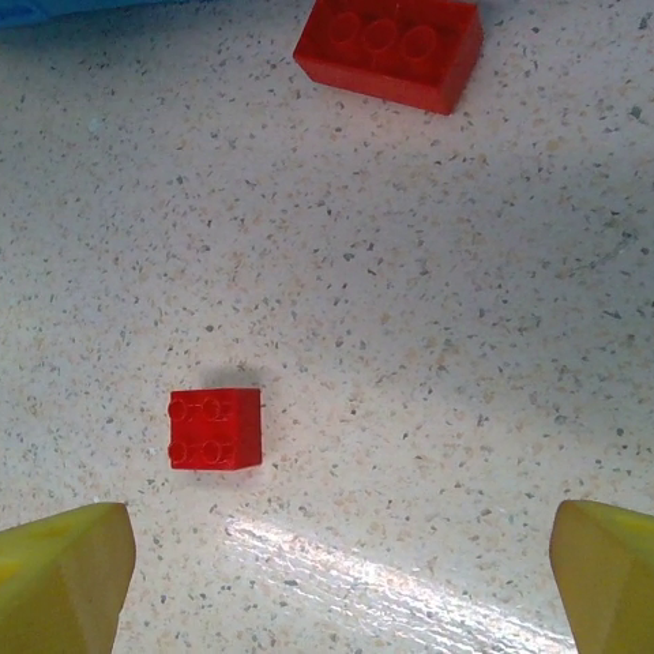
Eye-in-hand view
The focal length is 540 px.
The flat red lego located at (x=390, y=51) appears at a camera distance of 192 millimetres.
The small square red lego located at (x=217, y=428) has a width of 36 millimetres.
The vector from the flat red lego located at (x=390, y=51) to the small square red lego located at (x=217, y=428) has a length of 155 millimetres.
